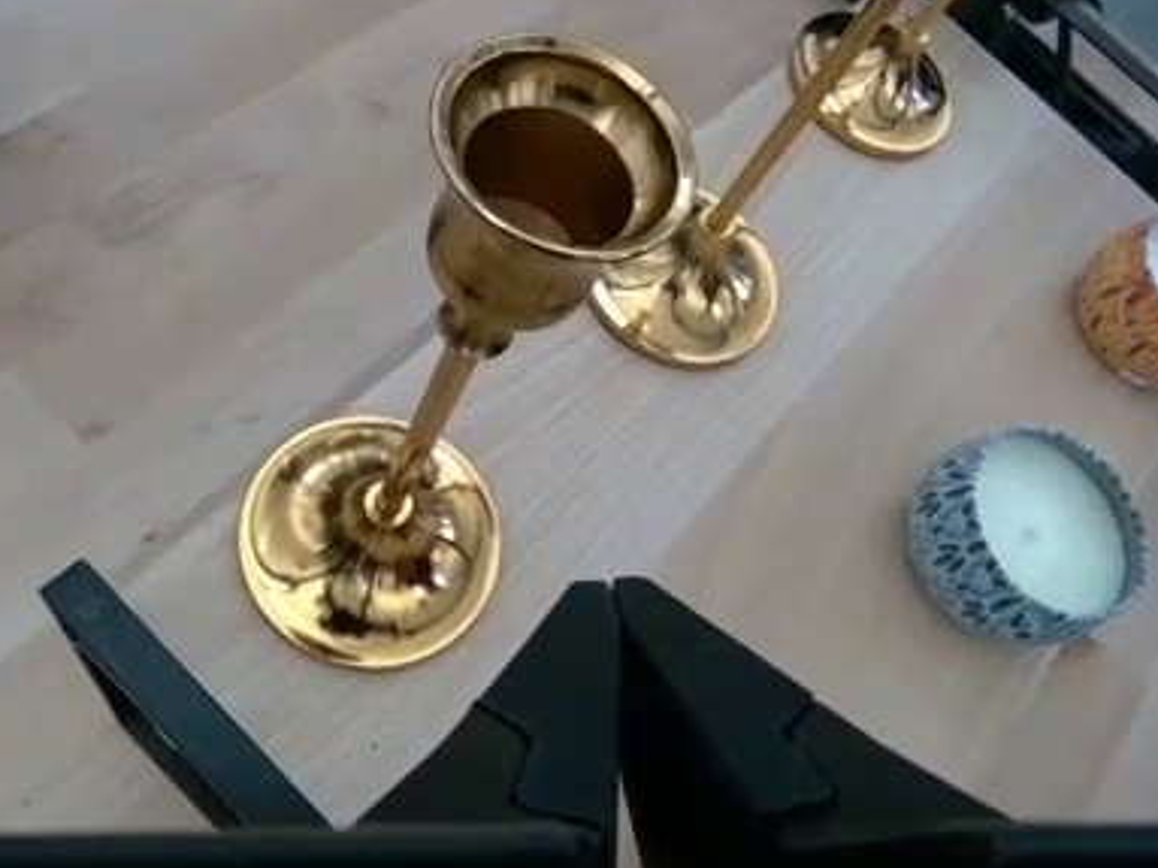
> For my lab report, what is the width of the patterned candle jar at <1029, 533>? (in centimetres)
6.9cm
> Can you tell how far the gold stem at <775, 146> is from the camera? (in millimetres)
258mm
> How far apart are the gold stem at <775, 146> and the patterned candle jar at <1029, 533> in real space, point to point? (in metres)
0.131m
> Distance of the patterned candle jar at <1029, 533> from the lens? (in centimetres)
27.7cm
